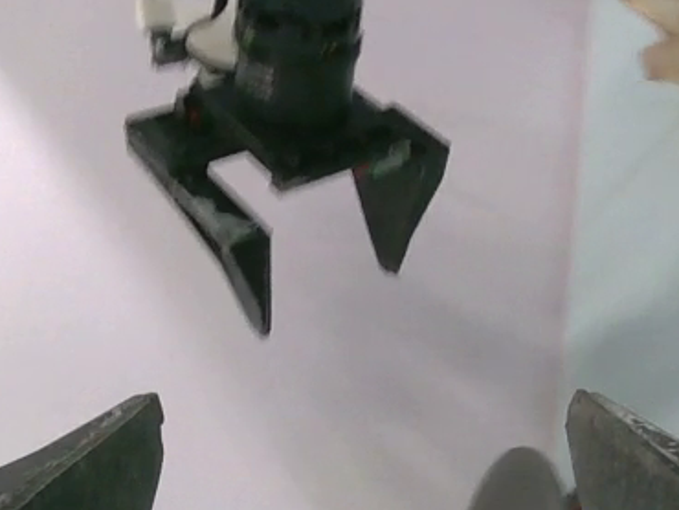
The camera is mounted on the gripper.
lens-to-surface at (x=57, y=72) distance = 64.0 cm
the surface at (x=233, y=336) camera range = 55.1 cm
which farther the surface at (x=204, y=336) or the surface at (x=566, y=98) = the surface at (x=566, y=98)
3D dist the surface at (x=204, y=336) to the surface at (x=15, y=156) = 21.6 cm
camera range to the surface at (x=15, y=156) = 59.6 cm
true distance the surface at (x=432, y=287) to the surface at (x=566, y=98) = 26.2 cm
